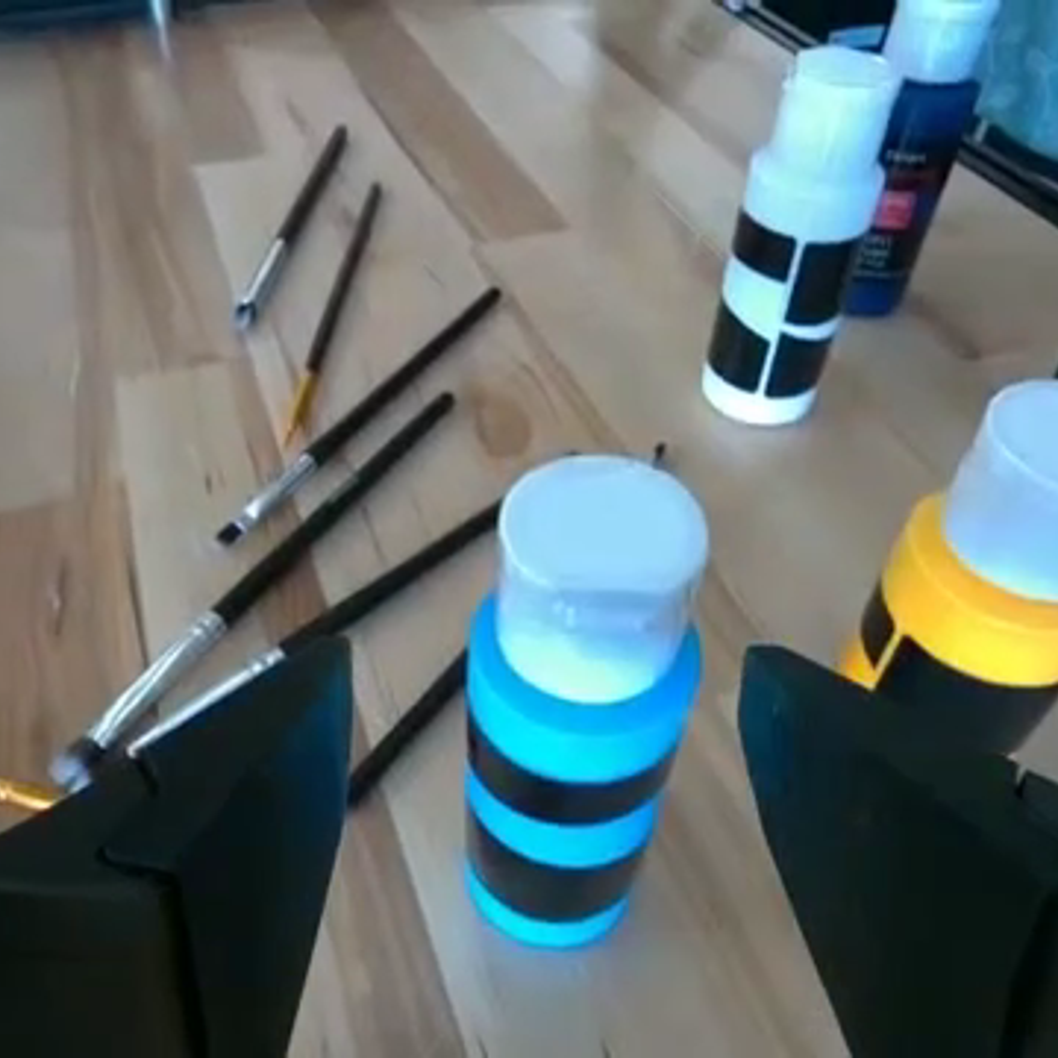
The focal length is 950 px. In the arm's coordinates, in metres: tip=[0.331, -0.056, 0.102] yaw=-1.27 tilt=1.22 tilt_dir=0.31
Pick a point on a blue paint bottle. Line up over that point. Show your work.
Blue paint bottle: at (586, 706)
Going straight down, the gripper lands at: (545, 1041)
Gap right in the image ~ 0.005 m
Gap up in the image ~ 0.013 m
Image right, in the arm's axes = (cos(yaw), sin(yaw)) = (cos(-1.27), sin(-1.27)) = (0.296, -0.955)
Image up, in the arm's axes = (-sin(yaw), cos(yaw)) = (0.955, 0.296)
Move = gap right * image right + gap up * image up = 0.005 * (0.296, -0.955) + 0.013 * (0.955, 0.296) = (0.014, -0.001) m
New position = tip + move = (0.331, -0.056) + (0.014, -0.001) = (0.345, -0.057) m
Length of the move = sqrt(0.014**2 + (-0.001)**2) = 0.014 m
Lined up before the move (within 0.02 m)? 0.014 < 0.02, so yes
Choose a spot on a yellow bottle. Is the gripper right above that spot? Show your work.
Yellow bottle: at (1021, 574)
Going straight down, the gripper lands at: (545, 1041)
Gap right in the image ~ 0.070 m
Gap up in the image ~ 0.031 m
Image right, in the arm's axes = (cos(yaw), sin(yaw)) = (cos(-1.27), sin(-1.27)) = (0.296, -0.955)
Image up, in the arm's axes = (-sin(yaw), cos(yaw)) = (0.955, 0.296)
Move = gap right * image right + gap up * image up = 0.070 * (0.296, -0.955) + 0.031 * (0.955, 0.296) = (0.050, -0.058) m
New position = tip + move = (0.331, -0.056) + (0.050, -0.058) = (0.381, -0.114) m
Length of the move = sqrt(0.050**2 + (-0.058)**2) = 0.077 m
Lined up (within 0.02 m)? 0.077 >= 0.02, so no
